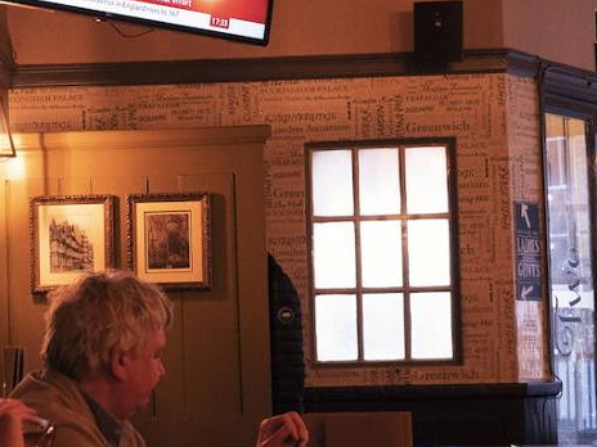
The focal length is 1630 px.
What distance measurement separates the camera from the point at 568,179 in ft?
29.3

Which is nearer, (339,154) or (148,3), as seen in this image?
(148,3)

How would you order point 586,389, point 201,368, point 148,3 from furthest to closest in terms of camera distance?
point 586,389
point 201,368
point 148,3

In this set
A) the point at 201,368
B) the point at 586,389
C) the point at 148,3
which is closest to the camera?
the point at 148,3

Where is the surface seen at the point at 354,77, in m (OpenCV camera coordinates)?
(0.29, -0.75, 8.39)

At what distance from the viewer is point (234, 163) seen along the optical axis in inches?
291

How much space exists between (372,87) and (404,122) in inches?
9.5

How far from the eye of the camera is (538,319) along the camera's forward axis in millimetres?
8513

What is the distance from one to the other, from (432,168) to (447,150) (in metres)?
0.12

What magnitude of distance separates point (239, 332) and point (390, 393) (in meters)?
1.24

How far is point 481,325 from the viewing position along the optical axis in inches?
327

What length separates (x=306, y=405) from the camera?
812cm

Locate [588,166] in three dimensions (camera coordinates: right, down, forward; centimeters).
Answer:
(159, -32, 914)

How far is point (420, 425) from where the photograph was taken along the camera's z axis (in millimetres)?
8169

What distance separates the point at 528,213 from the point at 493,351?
746 millimetres

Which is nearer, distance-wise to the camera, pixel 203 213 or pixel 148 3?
pixel 148 3

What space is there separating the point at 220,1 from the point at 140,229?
5.94 ft

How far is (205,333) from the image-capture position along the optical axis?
23.7 feet

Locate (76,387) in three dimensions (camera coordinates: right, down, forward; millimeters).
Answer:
(-430, 319, 3152)

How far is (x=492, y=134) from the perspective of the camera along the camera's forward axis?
27.4 ft

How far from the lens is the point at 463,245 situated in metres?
8.35

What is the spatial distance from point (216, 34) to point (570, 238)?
3.66 metres
